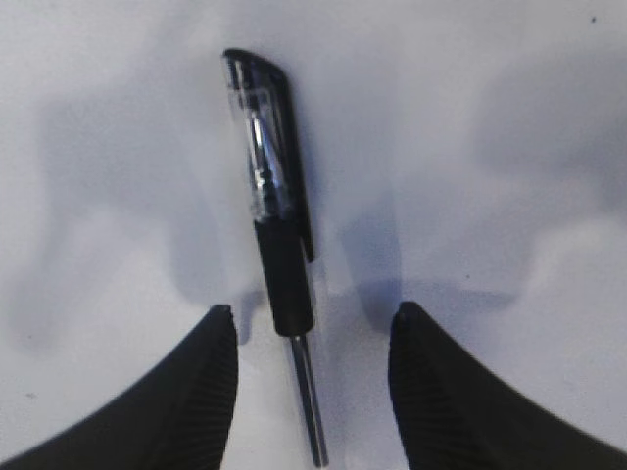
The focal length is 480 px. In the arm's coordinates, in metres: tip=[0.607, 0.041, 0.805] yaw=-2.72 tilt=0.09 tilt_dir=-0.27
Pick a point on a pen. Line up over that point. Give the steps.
Pen: pixel (279, 246)
Spot straight below the gripper: (310, 317)
Gap right in the image ~ -0.008 m
Gap up in the image ~ 0.019 m
Image right, in the arm's axes = (cos(yaw), sin(yaw)) = (cos(-2.72), sin(-2.72)) = (-0.912, -0.409)
Image up, in the arm's axes = (-sin(yaw), cos(yaw)) = (0.409, -0.912)
Move = gap right * image right + gap up * image up = -0.008 * (-0.912, -0.409) + 0.019 * (0.409, -0.912) = (0.015, -0.014) m
Goal = tip + move = (0.607, 0.041) + (0.015, -0.014) = (0.622, 0.027) m
Distance to move = sqrt(0.015**2 + (-0.014)**2) = 0.021 m
Already lined up (within 0.02 m)? 0.021 >= 0.02, so no
